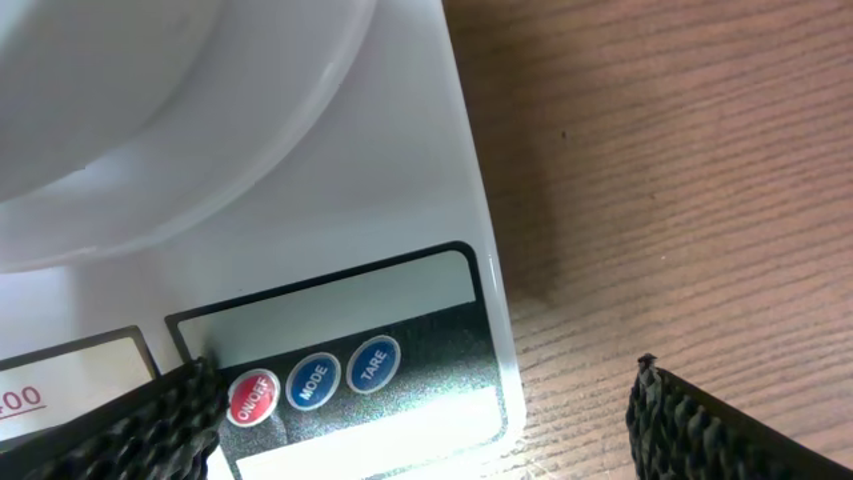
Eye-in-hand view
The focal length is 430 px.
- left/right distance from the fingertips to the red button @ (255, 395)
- Probably 3.9 cm left.
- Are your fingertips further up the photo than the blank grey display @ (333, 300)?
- No.
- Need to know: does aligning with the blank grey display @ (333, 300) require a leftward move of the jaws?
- Yes
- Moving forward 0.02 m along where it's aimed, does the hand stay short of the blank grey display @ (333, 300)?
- No
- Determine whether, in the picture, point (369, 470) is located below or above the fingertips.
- Point (369, 470) appears below the fingertips in the picture.
